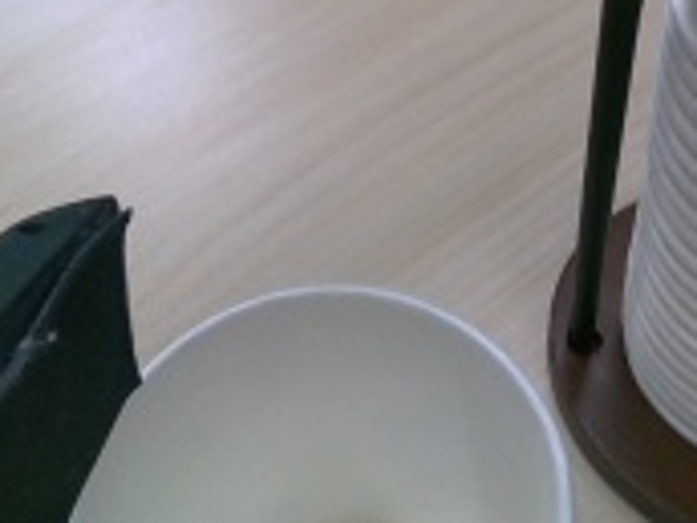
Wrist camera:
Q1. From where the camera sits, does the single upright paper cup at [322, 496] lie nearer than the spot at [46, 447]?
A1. No.

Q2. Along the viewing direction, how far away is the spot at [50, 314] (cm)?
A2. 7.9 cm.

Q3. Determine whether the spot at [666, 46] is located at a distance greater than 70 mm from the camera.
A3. Yes.

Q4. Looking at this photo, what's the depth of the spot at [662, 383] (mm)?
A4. 196 mm.

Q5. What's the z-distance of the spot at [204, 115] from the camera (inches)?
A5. 11.8 in.

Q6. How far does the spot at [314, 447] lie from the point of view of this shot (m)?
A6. 0.180 m.

